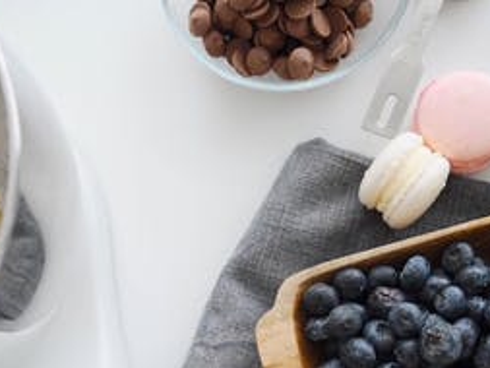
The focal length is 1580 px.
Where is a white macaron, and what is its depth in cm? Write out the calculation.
Position in the image: (403, 181)
Opposite edges: (382, 214), (427, 146)
Span in the image = sqrt((427 - 382)^2 + (214 - 146)^2) = 82 px
Real span ≈ 3.7 cm
Depth = focal length * real span / span in the image = 1580 * 3.7 / 82 = 71.3 cm
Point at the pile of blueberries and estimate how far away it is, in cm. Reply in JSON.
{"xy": [446, 330], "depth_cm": 65.9}
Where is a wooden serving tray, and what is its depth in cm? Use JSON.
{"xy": [485, 235], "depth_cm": 68.5}
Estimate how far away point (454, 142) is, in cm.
71.4
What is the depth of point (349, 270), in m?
0.682
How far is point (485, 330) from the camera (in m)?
0.670
